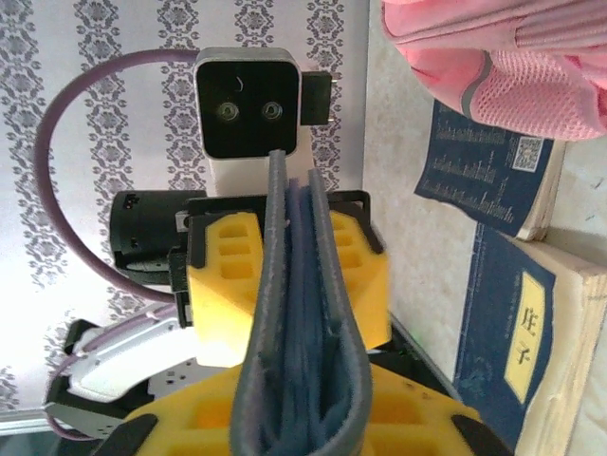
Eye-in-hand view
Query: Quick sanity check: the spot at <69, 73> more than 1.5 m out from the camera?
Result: No
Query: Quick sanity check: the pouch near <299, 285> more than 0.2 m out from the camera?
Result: No
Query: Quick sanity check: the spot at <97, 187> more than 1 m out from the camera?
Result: No
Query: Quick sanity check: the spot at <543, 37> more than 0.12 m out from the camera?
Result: Yes
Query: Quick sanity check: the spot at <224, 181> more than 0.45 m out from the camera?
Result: No
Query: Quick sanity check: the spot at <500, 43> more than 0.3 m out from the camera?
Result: No
